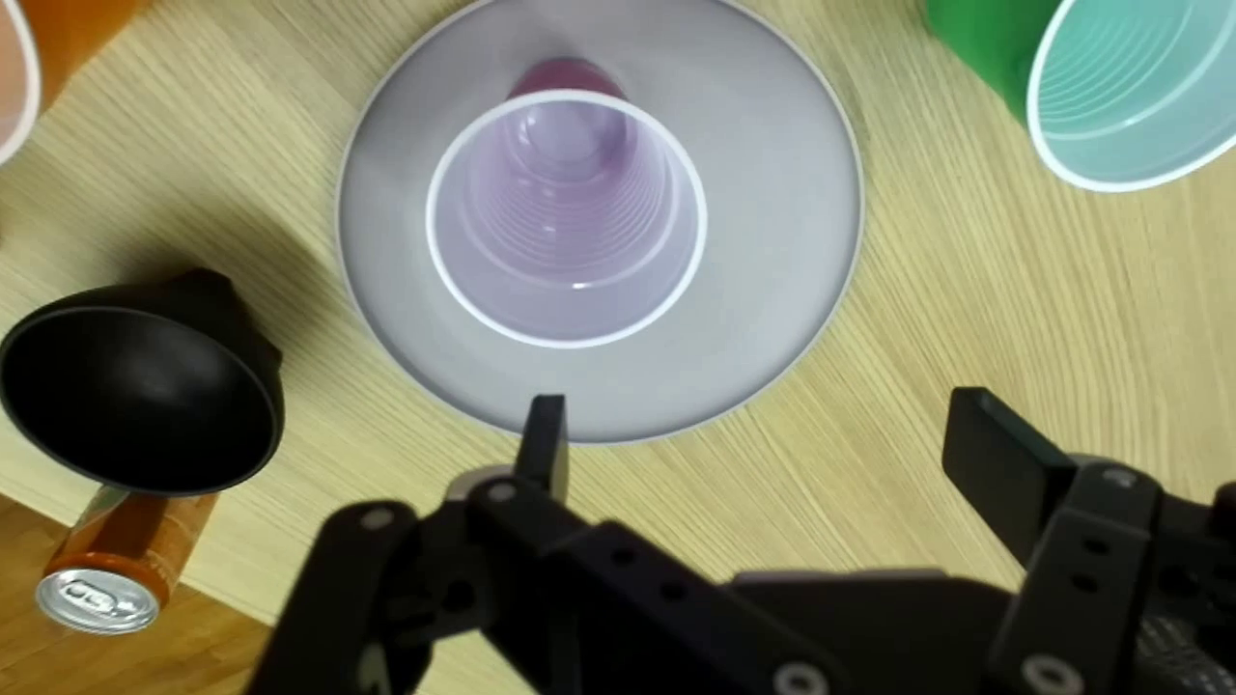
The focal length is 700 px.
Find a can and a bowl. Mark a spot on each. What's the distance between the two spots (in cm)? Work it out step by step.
Can: pixel (135, 555), depth ≈ 35.3 cm
Bowl: pixel (144, 395), depth ≈ 38.2 cm
Difference in the image plane ≈ 7.9 cm
Depth difference = 38.2 − 35.3 = 2.9 cm
Straight-line distance = √(difference in the image plane² + depth difference²) = √(7.9² + 2.9²) = 8.4 cm
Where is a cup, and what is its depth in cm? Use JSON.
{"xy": [569, 232], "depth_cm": 30.9}
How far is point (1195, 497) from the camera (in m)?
0.552
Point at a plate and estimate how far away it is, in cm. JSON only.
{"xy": [772, 240], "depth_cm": 37.6}
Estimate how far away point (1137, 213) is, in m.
0.392
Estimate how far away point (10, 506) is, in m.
1.451
